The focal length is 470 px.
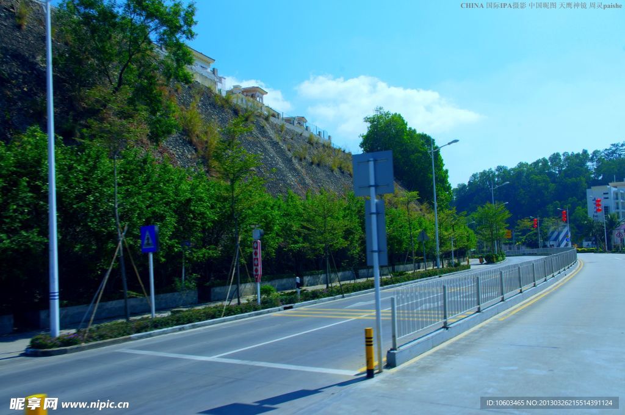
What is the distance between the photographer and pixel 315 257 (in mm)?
32219

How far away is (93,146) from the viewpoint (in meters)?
17.3

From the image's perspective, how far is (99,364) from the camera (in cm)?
1018

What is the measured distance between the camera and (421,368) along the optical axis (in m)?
7.94

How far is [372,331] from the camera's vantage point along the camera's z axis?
7.61m

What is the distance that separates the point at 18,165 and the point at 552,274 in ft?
83.5

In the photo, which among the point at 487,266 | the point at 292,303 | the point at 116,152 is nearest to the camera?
the point at 116,152

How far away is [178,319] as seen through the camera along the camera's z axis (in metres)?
15.2

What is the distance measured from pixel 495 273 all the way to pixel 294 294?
1011 centimetres

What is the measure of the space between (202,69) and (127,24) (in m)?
33.0

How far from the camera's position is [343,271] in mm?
35000

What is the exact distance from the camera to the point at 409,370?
780 centimetres

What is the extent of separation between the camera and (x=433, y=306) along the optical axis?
10.1 meters

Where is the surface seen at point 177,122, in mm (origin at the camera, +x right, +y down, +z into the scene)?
(-7863, -4917, 27125)

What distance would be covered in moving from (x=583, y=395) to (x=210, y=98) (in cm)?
3962

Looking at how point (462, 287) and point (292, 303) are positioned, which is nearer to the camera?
point (462, 287)

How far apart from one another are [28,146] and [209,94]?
28151mm

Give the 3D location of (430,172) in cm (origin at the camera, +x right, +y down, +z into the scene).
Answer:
(1874, -557, 7400)

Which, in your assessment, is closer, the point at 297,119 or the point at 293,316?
the point at 293,316

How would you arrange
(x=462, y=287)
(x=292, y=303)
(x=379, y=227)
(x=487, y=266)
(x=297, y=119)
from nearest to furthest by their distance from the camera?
(x=379, y=227)
(x=462, y=287)
(x=292, y=303)
(x=487, y=266)
(x=297, y=119)

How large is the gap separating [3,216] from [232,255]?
35.5 ft

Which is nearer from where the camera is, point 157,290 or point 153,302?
point 153,302

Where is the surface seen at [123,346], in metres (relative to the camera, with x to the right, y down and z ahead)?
(-5.03, 3.71, 12.42)
